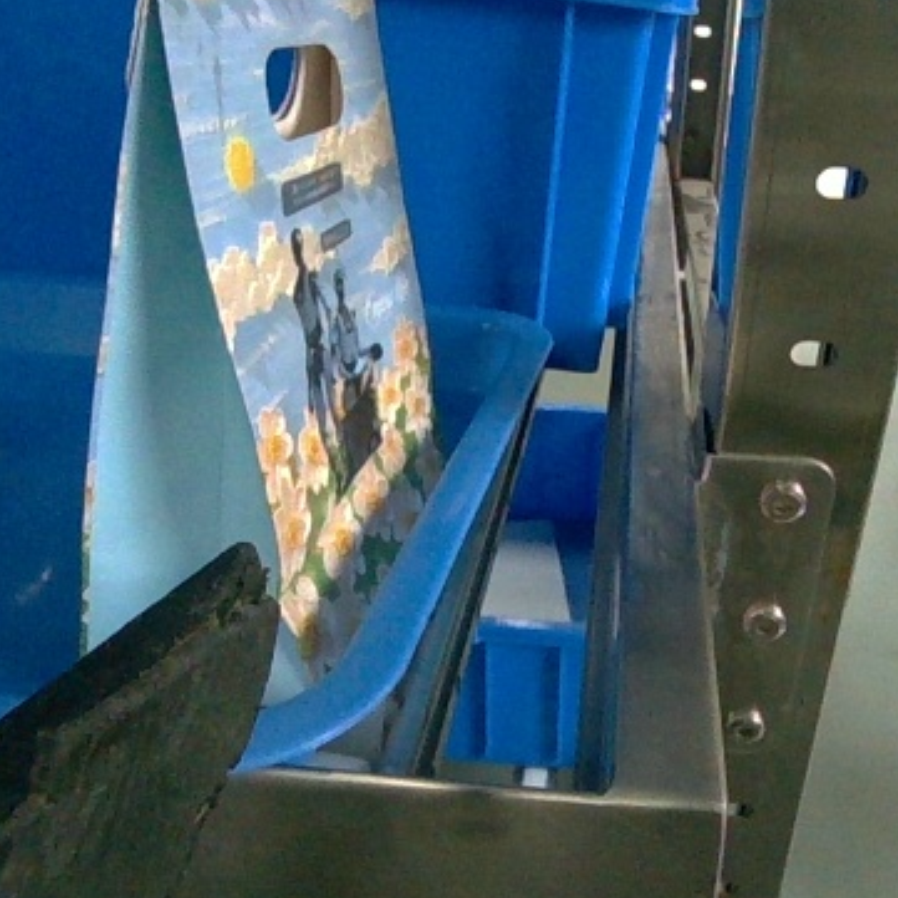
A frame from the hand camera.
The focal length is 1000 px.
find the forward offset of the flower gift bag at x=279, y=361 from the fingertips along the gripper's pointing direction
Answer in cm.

10.8

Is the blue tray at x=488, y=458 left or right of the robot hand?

left

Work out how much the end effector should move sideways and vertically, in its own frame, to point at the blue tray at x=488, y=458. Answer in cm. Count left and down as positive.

(4.1, 9.9)

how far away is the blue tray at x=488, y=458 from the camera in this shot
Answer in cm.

28.6

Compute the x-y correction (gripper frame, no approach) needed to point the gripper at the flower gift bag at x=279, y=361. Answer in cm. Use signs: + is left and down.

(7.9, 3.9)

